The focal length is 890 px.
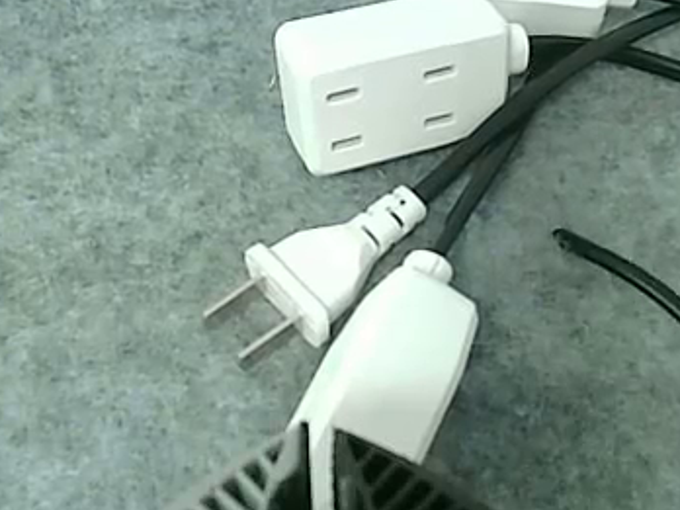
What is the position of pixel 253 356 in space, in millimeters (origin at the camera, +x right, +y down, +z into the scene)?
(-18, 21, 182)

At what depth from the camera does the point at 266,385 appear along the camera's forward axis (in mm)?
181

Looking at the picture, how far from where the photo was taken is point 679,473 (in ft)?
0.574

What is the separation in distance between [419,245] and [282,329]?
0.113ft

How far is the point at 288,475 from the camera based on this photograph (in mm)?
120

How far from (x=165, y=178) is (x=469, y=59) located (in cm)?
7.0

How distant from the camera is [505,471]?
17.5 centimetres

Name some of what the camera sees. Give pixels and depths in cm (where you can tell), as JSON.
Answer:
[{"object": "two-prong plug", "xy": [297, 286], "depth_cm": 17.5}, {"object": "white connector", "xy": [395, 360]}, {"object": "white block socket", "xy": [395, 83], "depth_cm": 18.5}, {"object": "grey carpet", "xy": [22, 217], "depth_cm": 19.1}]

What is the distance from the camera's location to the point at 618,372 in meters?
0.181

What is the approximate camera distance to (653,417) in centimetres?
17.8

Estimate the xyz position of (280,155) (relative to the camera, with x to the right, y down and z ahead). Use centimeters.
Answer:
(-1.3, -2.2, 19.8)

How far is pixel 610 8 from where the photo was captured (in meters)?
0.210

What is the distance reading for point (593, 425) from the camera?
17.8 cm

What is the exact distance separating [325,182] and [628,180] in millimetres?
67

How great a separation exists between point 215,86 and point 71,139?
3.3 cm
